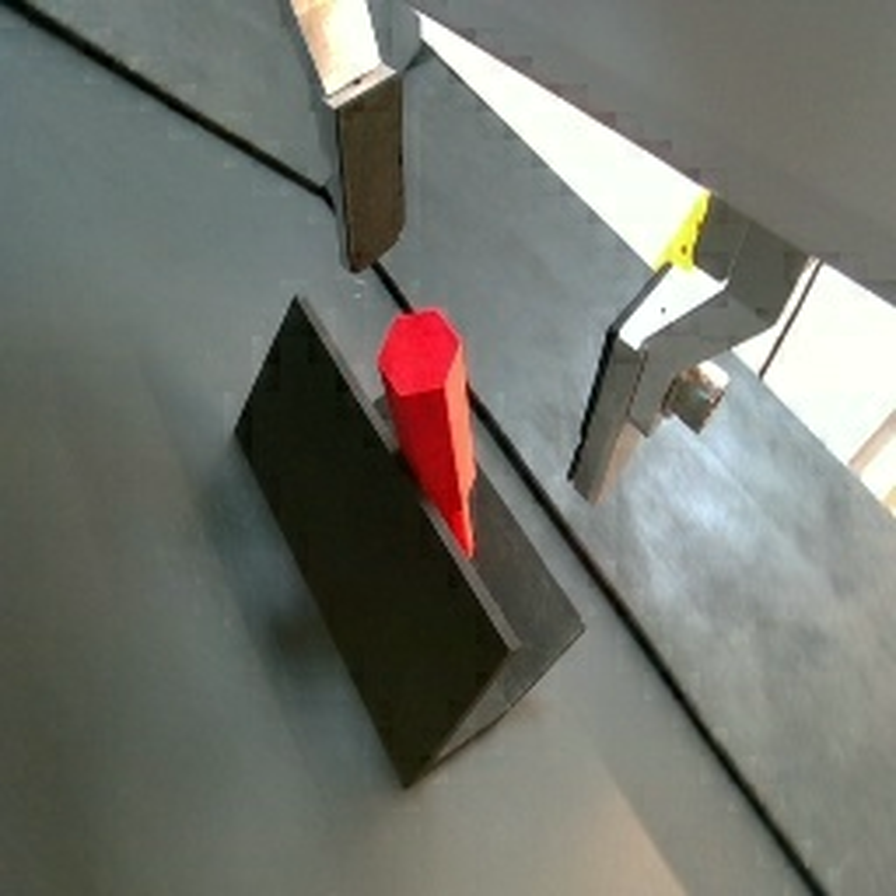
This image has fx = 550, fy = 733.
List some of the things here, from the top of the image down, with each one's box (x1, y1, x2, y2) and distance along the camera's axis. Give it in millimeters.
1. black angled holder: [238, 301, 584, 784], 155 mm
2. red hexagonal peg: [378, 308, 476, 556], 143 mm

